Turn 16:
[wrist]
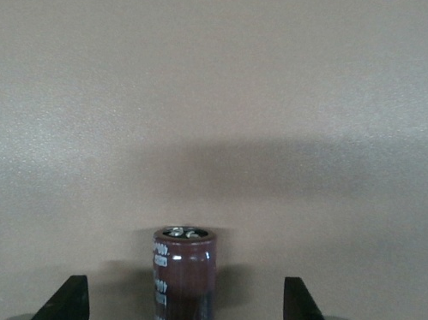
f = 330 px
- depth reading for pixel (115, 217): 16.5 centimeters
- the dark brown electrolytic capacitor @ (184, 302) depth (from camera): 14.0 centimeters
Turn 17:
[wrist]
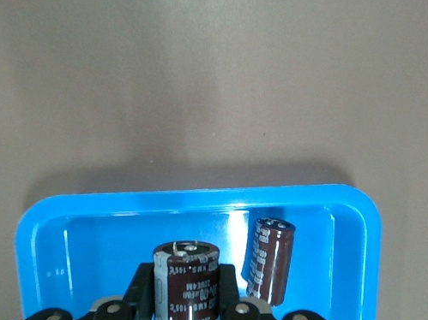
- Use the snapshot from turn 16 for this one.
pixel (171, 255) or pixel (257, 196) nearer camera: Pixel (171, 255)
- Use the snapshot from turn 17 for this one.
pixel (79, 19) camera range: 23.9 centimeters
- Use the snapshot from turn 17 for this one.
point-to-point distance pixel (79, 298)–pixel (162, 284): 16.3 centimeters
